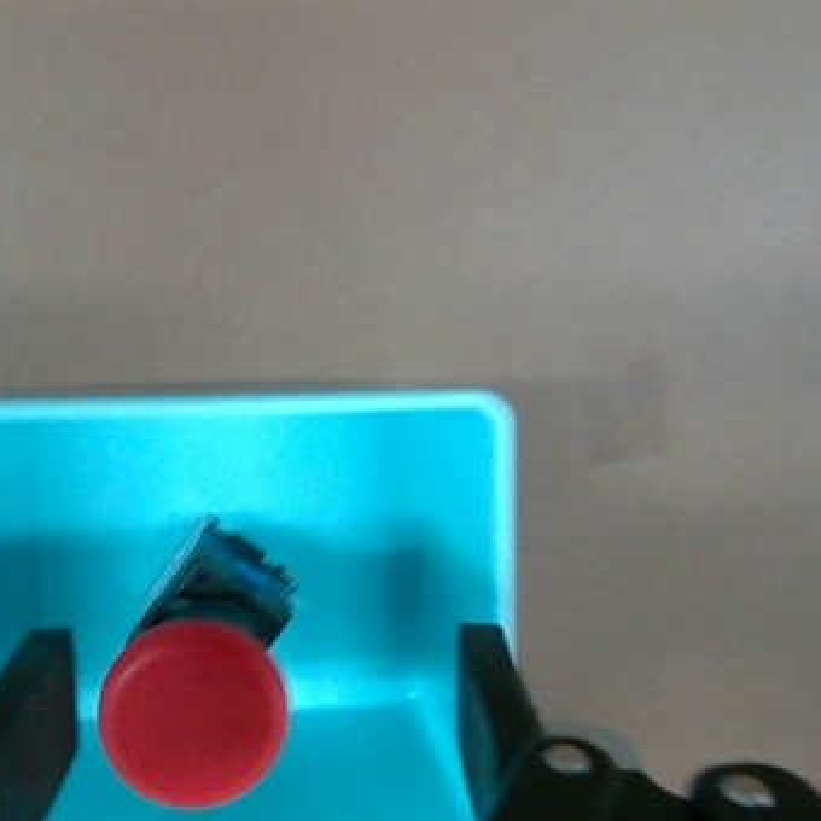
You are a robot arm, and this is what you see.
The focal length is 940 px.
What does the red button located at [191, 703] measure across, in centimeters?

roughly 3.6 cm

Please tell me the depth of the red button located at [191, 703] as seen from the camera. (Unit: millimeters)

roughly 180 mm

